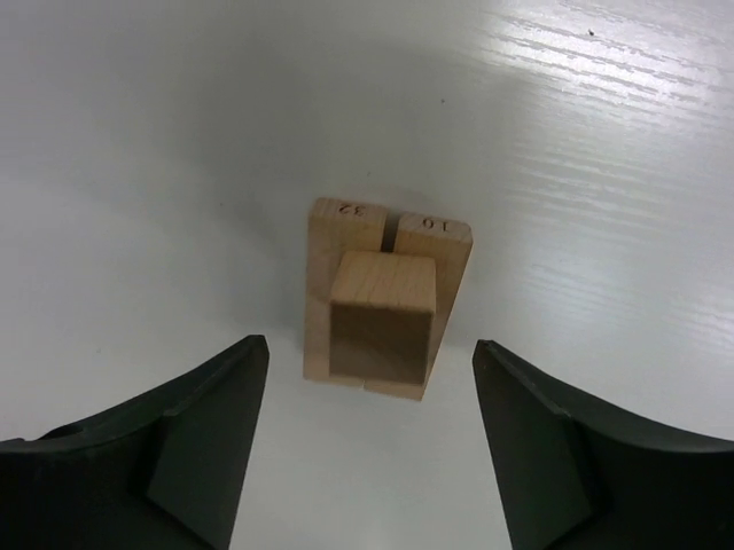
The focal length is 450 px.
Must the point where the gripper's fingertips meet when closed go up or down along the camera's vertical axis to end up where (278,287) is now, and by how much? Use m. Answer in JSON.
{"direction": "up", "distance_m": 0.019}

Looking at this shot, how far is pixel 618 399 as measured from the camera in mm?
187

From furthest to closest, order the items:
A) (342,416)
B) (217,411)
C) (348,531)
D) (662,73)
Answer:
1. (348,531)
2. (342,416)
3. (662,73)
4. (217,411)

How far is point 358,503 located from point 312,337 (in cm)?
13.0

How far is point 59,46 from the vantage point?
136 mm

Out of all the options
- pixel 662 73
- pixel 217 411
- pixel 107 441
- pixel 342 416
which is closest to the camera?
pixel 107 441

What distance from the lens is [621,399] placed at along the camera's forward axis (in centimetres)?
18.7

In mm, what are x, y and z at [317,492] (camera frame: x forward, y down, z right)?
(248, 117, -32)

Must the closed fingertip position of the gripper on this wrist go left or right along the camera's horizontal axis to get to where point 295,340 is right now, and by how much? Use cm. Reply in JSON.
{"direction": "left", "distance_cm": 3.1}

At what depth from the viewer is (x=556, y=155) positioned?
0.137 m

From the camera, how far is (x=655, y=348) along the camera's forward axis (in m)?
0.171

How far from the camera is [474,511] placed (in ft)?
0.788

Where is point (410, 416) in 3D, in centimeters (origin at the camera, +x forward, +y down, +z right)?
(20.6, 6.2, 1.6)

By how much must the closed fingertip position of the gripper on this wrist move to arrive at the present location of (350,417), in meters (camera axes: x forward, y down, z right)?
(0.063, 0.043, -0.009)

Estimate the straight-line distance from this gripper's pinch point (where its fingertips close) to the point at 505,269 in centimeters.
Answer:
5.6

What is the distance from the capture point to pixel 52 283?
0.618 feet

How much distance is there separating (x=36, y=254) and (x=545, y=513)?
20.3cm

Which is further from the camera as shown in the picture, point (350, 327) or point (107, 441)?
point (350, 327)

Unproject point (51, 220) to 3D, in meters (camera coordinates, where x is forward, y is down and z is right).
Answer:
(0.171, -0.023, -0.124)

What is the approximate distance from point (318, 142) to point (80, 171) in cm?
8.8

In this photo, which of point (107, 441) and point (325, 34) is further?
point (325, 34)

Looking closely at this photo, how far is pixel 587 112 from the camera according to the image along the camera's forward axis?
0.130 m

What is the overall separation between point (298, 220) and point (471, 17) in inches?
3.24

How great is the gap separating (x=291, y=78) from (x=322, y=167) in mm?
28

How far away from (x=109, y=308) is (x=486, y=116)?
0.170 metres

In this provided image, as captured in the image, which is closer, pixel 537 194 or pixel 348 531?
pixel 537 194

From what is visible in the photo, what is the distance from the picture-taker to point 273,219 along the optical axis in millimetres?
160
